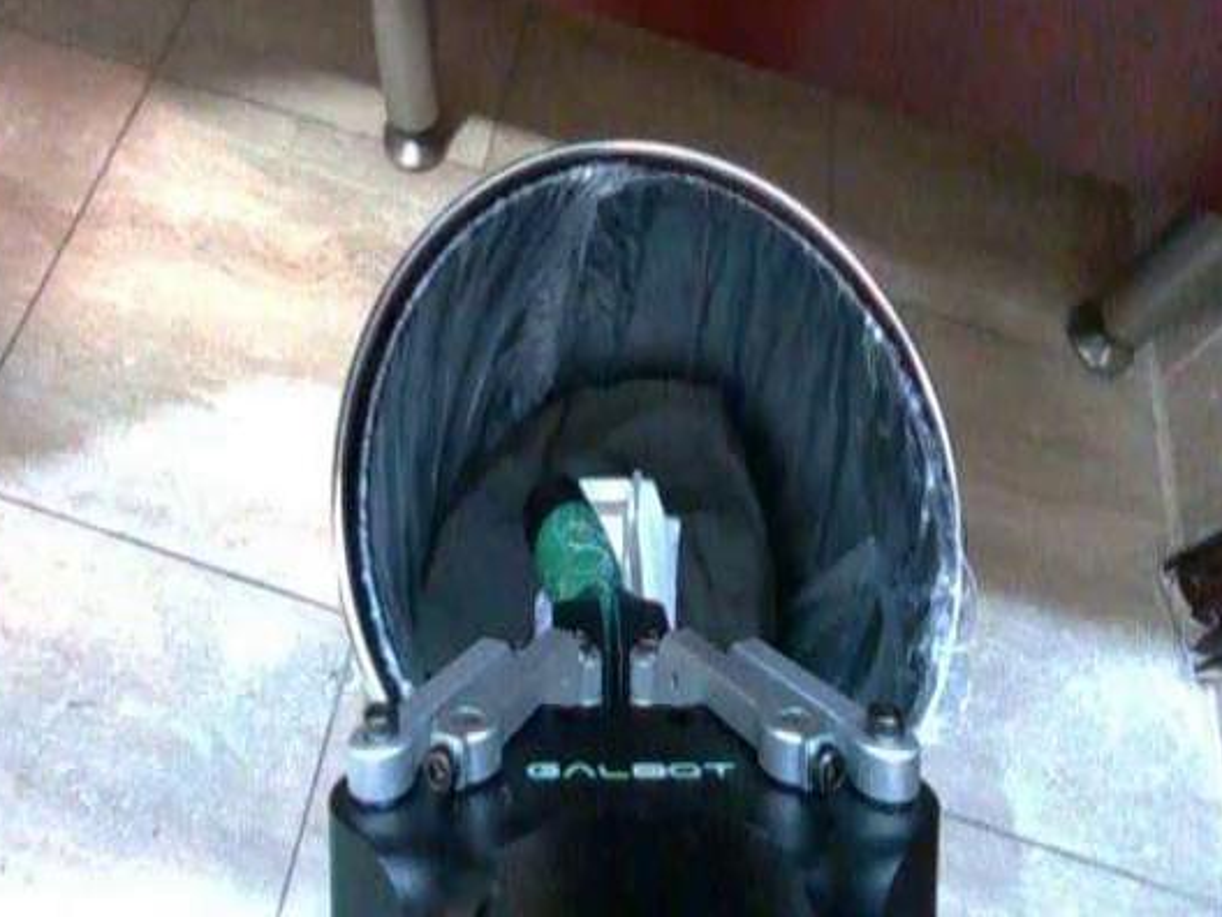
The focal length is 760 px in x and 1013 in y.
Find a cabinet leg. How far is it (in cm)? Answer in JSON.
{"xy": [424, 128], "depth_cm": 62.7}
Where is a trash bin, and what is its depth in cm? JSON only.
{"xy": [598, 267], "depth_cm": 36.5}
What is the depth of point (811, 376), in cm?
34.1
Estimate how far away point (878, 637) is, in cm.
29.3
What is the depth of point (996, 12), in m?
0.407
